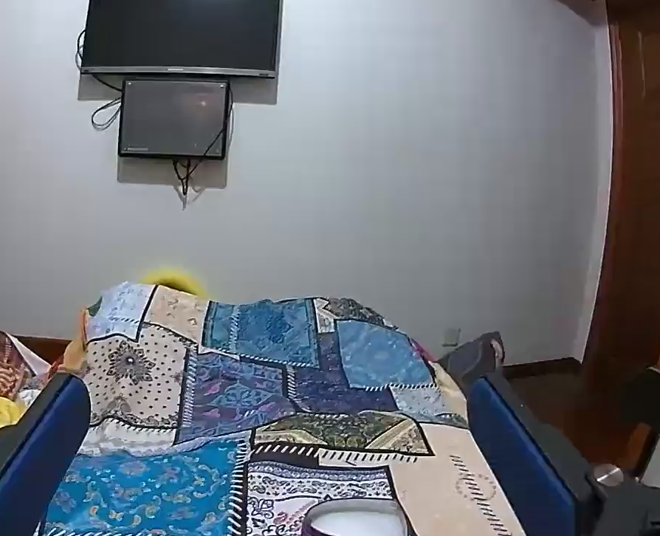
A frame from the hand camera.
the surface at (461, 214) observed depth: 190.9 cm
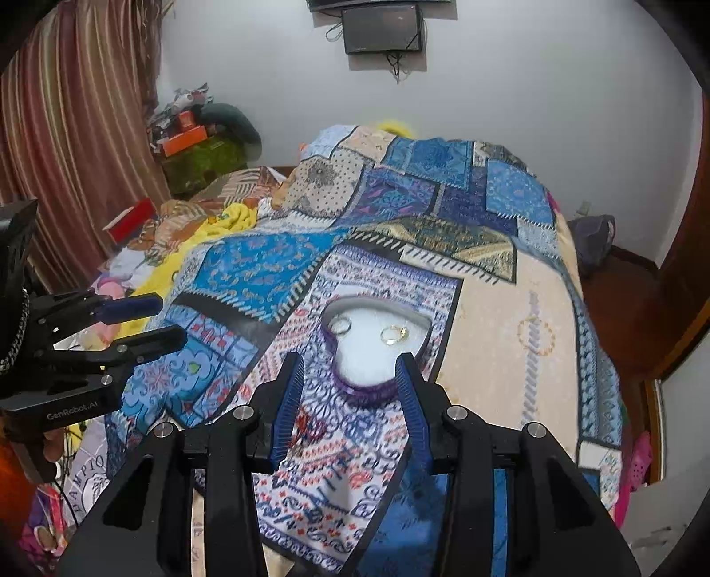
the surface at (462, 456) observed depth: 5.8 cm
